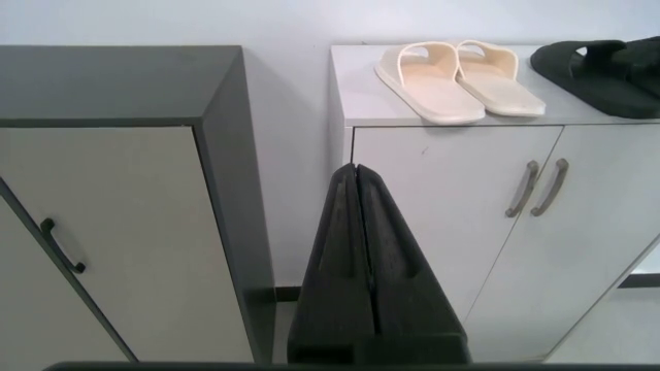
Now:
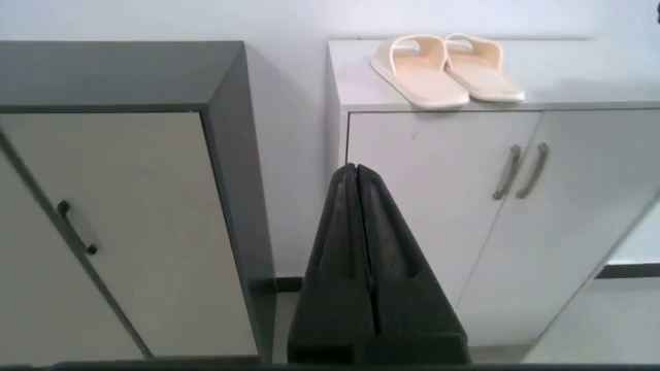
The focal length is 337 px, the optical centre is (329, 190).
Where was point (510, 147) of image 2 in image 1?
[527, 163]
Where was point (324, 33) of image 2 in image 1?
[327, 37]
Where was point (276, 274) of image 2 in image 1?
[276, 284]
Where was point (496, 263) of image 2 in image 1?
[507, 280]
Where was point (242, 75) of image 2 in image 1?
[240, 82]
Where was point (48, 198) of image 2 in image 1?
[32, 215]
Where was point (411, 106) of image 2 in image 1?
[422, 121]
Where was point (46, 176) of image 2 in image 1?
[29, 192]
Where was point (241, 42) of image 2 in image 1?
[239, 47]
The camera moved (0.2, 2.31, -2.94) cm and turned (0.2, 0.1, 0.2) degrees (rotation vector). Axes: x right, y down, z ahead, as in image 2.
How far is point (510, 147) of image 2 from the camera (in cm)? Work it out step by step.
Same point in image 1: (527, 163)
Lens distortion: small
With the camera's turn undone = (527, 163) rotated by (-0.2, -0.1, -0.2) degrees = (526, 164)
Parallax in y = 164 - 147 = 17 px
Pixels from centre = 164 - 190 = -26 px
Depth = (focal length × move down - pixels from centre × move ahead) / parallax = (337 × 2.31 - (-26) × (-2.94)) / 17 = (778.47 - 76.44) / 17 = 702.03 / 17 = 41.3 cm
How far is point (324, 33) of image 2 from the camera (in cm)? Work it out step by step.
Same point in image 1: (327, 37)
Lens distortion: small
With the camera's turn undone = (327, 37) rotated by (-0.2, -0.1, -0.2) degrees = (326, 38)
Parallax in y = 38 - 33 = 5 px, too small to triangulate
Estimated depth ≈ 54.5 cm
